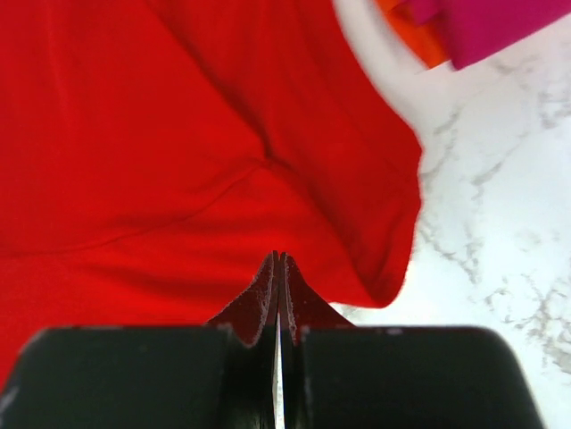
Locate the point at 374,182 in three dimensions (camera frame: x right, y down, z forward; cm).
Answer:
(4.7, -1.7, 18.1)

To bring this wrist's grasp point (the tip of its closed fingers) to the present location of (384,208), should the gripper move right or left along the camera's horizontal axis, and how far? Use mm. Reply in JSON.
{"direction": "right", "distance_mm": 55}

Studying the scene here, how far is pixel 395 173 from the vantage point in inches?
7.05

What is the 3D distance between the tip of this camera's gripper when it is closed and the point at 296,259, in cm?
4.5

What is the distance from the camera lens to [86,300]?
21.2cm

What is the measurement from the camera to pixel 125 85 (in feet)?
0.590

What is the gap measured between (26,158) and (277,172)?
0.473 feet

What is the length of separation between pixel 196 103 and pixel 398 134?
0.341 feet

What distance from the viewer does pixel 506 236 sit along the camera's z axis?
0.182m

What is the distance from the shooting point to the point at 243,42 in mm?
172

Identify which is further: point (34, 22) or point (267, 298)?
point (34, 22)

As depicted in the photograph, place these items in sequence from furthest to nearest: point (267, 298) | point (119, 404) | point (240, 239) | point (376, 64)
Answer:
point (240, 239), point (376, 64), point (267, 298), point (119, 404)

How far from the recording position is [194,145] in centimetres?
18.2

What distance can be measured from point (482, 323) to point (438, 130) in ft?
0.360

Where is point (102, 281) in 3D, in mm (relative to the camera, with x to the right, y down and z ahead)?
(-109, 40, 207)

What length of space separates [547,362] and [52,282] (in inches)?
11.59

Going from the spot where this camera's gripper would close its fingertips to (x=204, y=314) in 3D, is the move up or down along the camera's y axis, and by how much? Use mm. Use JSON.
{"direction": "down", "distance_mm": 37}

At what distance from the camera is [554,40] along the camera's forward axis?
0.160 metres

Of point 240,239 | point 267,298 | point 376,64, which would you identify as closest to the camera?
point 267,298

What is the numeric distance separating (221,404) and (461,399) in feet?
0.074

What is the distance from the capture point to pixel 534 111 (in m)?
0.168

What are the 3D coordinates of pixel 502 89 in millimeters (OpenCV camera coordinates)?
(106, -61, 167)

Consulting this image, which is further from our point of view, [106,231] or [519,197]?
[106,231]

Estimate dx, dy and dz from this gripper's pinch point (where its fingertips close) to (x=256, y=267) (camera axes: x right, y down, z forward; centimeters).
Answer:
(-1.3, 0.9, 4.7)

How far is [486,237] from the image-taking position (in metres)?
0.183

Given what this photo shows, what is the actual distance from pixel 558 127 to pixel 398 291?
0.113 metres
